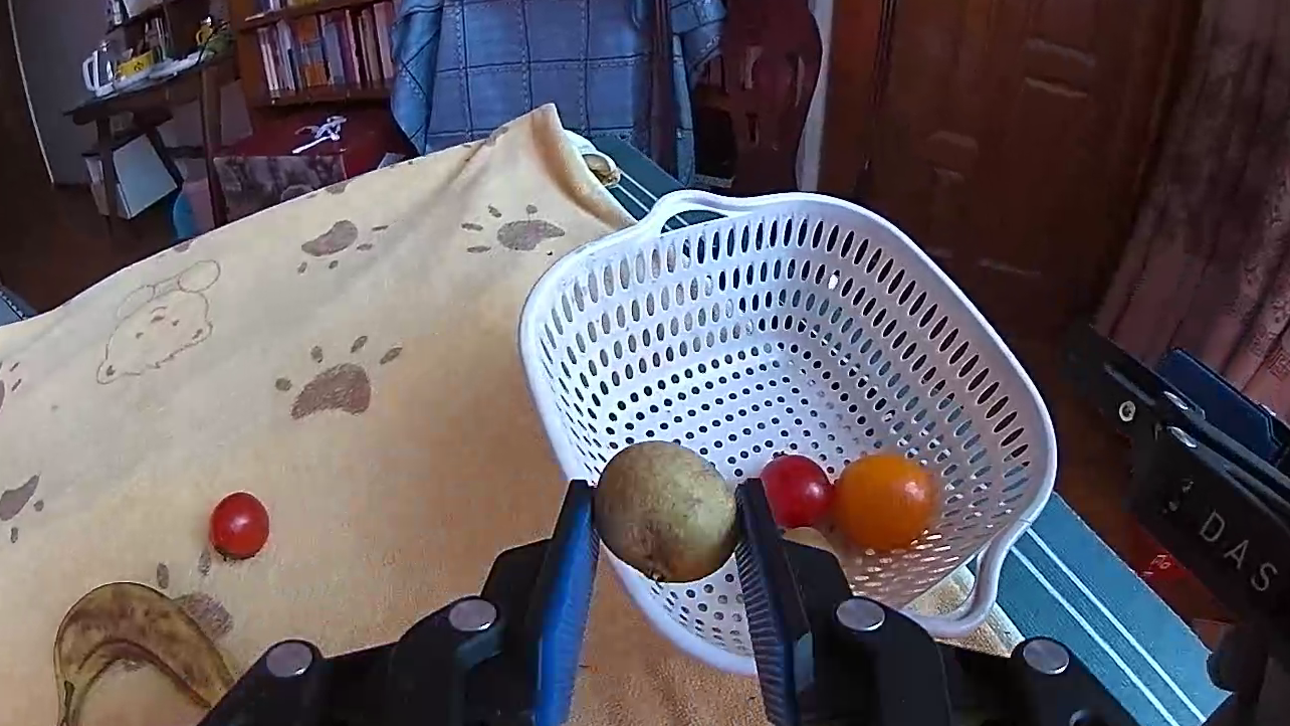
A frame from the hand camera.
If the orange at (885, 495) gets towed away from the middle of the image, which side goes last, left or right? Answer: left
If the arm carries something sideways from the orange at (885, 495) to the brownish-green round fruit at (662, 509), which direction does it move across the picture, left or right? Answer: left
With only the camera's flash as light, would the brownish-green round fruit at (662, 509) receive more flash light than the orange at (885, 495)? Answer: yes
